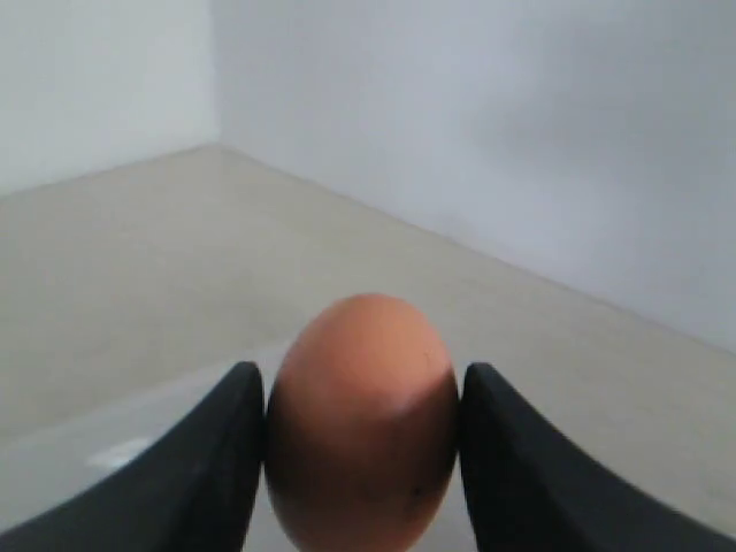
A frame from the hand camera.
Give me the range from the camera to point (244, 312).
It's about 0.50 m away.
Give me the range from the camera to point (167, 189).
It's about 0.76 m away.
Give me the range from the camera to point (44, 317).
It's about 0.49 m away.
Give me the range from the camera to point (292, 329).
It's about 0.47 m away.
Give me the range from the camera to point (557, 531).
It's about 0.07 m away.
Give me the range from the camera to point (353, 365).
It's about 0.11 m away.
